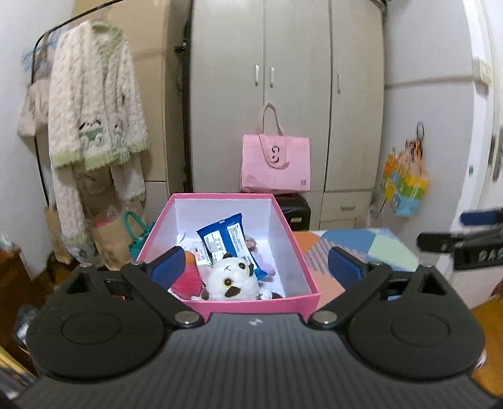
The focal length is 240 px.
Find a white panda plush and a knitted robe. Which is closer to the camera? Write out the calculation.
White panda plush: pixel (231, 280), depth ≈ 26.8 cm
Knitted robe: pixel (96, 121), depth ≈ 74.9 cm
Comparison: 26.8 < 74.9
Answer: white panda plush
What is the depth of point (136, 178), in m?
1.169
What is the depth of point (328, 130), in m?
1.149
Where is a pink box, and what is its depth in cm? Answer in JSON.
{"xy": [187, 212], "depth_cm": 47.0}
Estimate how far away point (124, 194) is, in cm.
113.7
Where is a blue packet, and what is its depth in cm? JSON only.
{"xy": [224, 236], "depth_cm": 39.2}
